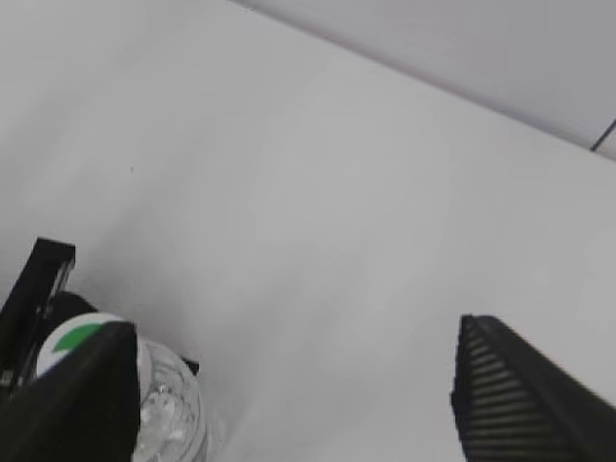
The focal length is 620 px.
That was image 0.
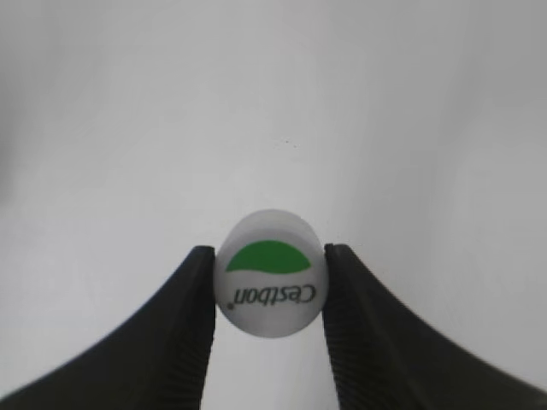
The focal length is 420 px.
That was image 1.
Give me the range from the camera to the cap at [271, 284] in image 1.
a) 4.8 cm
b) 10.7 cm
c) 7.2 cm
b
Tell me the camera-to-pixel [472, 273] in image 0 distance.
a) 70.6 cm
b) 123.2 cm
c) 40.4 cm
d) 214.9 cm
c
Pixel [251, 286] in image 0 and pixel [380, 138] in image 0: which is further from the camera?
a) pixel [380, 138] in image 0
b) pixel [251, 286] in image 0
a
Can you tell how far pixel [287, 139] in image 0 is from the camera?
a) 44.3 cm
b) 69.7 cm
a
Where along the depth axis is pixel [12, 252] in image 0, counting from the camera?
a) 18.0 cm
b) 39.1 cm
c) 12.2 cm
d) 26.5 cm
b
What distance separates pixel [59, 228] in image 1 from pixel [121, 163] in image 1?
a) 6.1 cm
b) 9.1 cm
a
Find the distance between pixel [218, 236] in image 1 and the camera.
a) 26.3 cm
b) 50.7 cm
a
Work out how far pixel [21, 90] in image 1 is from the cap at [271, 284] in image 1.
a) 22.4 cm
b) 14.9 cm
a
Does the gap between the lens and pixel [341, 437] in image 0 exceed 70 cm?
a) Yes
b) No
b
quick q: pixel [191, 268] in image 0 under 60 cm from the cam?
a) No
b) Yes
b
